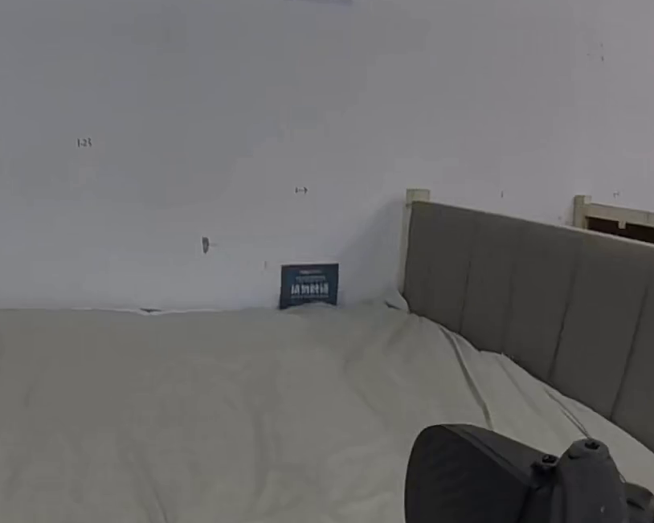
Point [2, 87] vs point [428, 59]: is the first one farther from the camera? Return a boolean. false
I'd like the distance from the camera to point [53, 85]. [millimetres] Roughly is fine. ~996 millimetres
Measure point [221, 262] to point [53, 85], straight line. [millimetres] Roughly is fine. ~686 millimetres
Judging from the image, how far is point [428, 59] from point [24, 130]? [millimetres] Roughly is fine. ~1239 millimetres
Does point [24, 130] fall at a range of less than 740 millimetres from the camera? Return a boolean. false
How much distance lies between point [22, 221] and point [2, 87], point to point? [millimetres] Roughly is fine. ~390 millimetres
